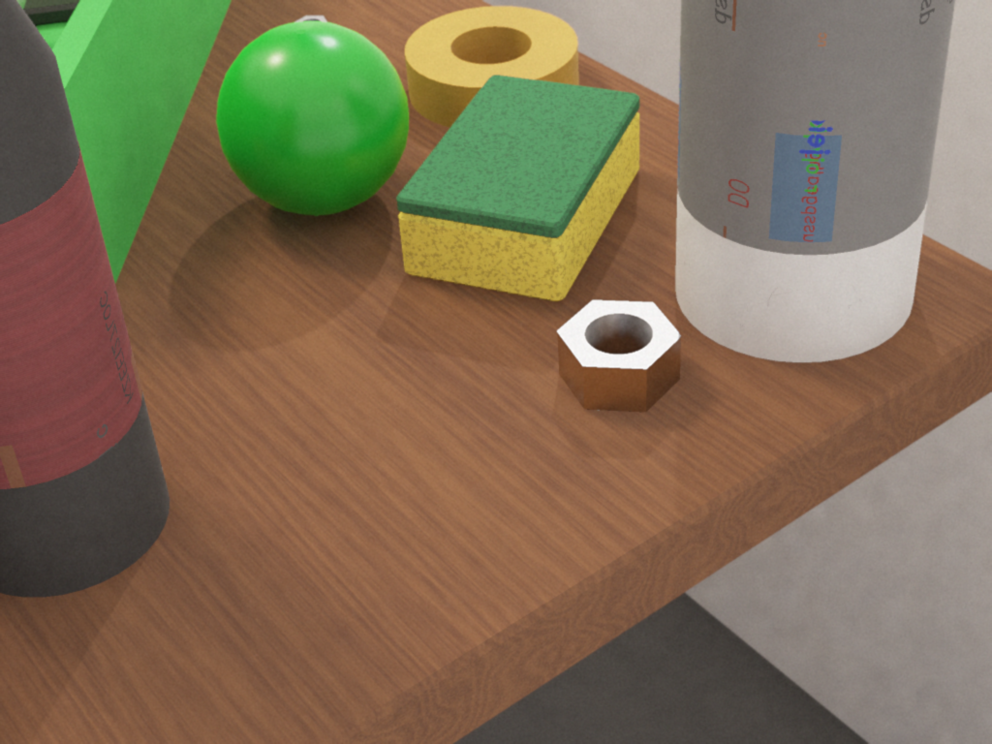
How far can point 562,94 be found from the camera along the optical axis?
551mm

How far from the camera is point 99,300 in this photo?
384mm

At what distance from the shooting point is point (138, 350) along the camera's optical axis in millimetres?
501

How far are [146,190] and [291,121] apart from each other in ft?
0.28

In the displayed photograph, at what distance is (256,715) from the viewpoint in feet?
1.26

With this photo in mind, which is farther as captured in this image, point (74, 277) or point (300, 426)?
point (300, 426)

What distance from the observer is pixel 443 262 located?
51.3cm

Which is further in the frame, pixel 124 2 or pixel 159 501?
pixel 124 2

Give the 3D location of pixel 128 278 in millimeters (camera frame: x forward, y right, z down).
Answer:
(533, -126, -32)

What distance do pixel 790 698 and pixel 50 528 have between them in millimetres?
1097

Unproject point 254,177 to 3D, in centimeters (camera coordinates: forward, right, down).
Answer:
(52.7, -8.2, -6.6)

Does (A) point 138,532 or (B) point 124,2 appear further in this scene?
(B) point 124,2

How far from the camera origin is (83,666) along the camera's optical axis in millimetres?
398

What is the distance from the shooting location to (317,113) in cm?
51.1

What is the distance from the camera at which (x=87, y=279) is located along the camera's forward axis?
14.86 inches

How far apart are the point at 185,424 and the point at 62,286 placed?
10.8 centimetres

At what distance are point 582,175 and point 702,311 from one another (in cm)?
6.2
